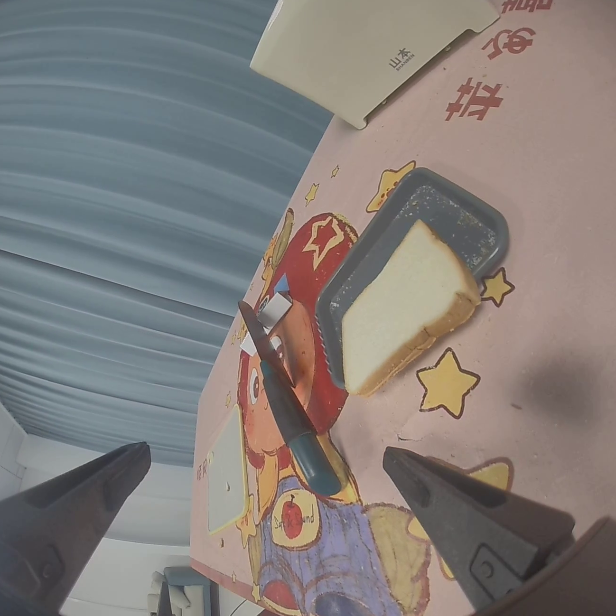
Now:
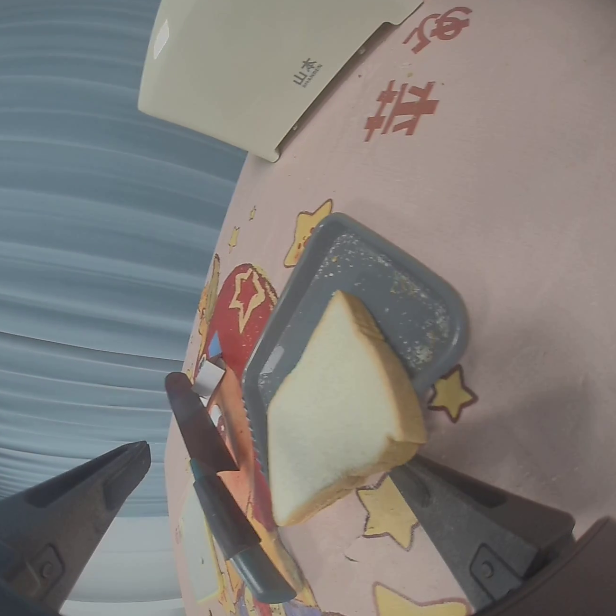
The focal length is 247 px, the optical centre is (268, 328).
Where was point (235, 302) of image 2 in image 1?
[310, 246]
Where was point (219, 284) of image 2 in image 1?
[292, 232]
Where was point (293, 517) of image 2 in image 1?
[367, 383]
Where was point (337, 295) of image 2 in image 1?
[418, 222]
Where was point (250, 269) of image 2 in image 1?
[330, 217]
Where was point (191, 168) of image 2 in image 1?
[266, 131]
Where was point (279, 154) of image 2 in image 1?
[366, 123]
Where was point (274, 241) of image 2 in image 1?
[357, 193]
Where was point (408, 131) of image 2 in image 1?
[479, 117]
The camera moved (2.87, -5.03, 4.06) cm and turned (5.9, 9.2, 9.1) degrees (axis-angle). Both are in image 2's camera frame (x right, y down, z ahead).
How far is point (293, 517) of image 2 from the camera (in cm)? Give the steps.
Same point in image 1: (367, 383)
Lens distortion: too large to triangulate
Estimated depth ~ 9.9 cm
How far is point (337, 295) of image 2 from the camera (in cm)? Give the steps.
Same point in image 1: (418, 222)
Lens distortion: too large to triangulate
Estimated depth ~ 11.5 cm
